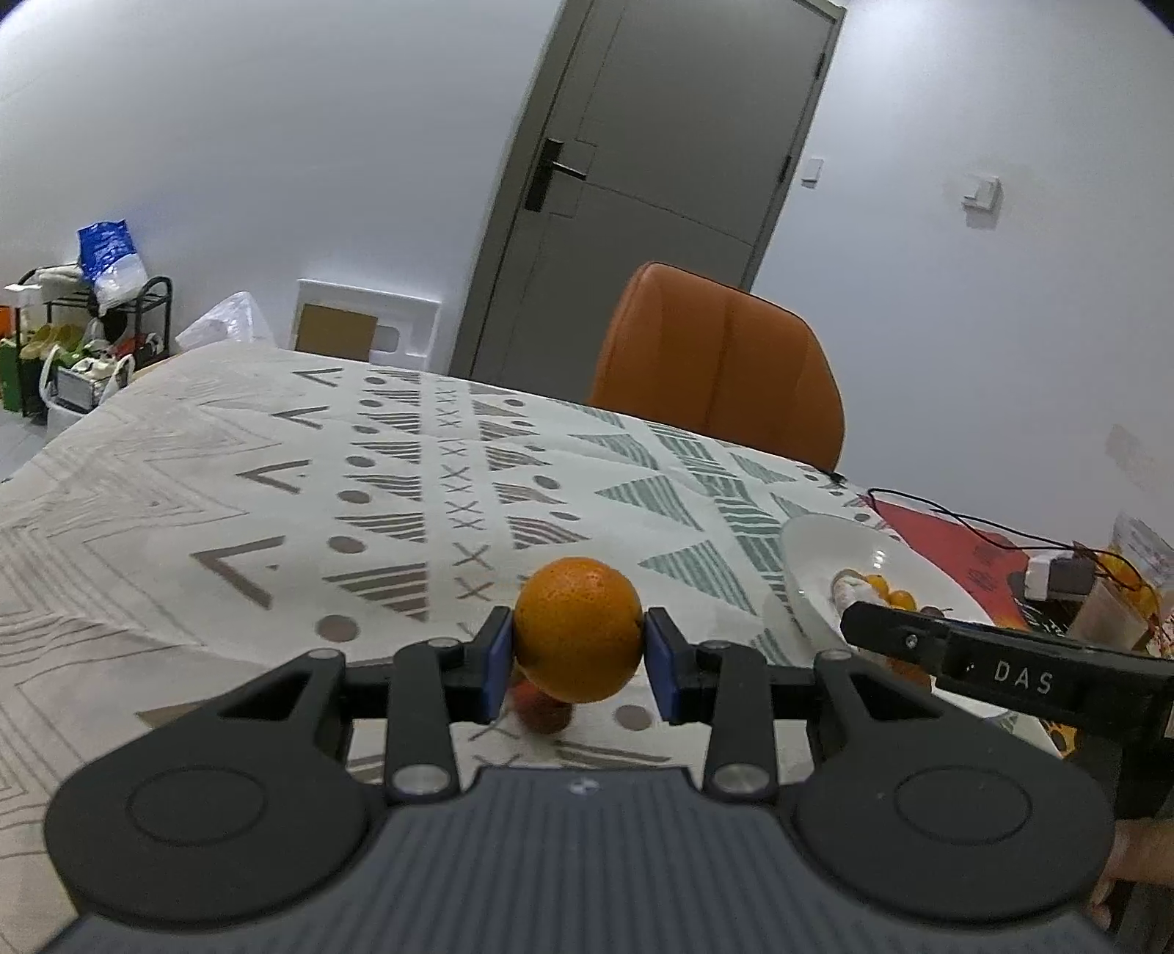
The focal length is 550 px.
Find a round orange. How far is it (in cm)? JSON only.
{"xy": [575, 630], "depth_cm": 13.4}
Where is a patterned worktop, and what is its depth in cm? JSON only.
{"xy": [219, 483], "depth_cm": 25.8}
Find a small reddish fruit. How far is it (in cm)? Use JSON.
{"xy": [541, 711], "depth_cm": 20.8}
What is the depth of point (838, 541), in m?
0.382
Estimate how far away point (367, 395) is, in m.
0.415
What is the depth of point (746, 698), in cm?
8.1
